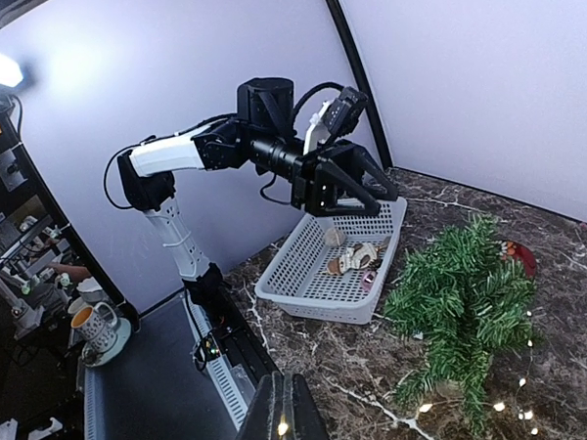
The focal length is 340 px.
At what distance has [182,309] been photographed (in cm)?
89.5

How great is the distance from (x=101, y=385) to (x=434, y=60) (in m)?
1.241

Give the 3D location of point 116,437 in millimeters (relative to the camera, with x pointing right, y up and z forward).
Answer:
(-381, -479, 556)

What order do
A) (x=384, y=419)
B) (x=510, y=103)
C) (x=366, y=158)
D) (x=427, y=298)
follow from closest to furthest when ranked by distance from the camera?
(x=427, y=298), (x=366, y=158), (x=384, y=419), (x=510, y=103)

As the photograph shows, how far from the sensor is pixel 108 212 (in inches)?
31.98

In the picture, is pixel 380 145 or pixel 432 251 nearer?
pixel 432 251

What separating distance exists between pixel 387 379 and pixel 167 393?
18.47 inches

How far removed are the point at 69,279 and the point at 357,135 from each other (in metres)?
1.245

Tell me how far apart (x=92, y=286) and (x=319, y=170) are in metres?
0.878

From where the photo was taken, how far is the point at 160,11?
716mm

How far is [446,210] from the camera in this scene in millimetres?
834

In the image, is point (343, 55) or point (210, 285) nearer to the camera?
point (210, 285)

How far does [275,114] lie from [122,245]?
682 millimetres

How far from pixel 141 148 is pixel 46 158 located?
383mm

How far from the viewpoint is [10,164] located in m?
0.709

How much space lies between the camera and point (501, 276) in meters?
0.332

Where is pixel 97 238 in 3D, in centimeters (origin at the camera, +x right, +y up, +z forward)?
(-53.9, -5.1, 81.5)

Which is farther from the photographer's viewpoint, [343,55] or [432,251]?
[343,55]

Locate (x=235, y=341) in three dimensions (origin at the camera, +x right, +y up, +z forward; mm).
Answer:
(-129, -274, 713)

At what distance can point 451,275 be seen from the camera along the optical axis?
1.058 ft

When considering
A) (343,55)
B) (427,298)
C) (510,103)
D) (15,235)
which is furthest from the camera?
(343,55)

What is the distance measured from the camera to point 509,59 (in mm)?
586

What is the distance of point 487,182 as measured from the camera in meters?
0.839
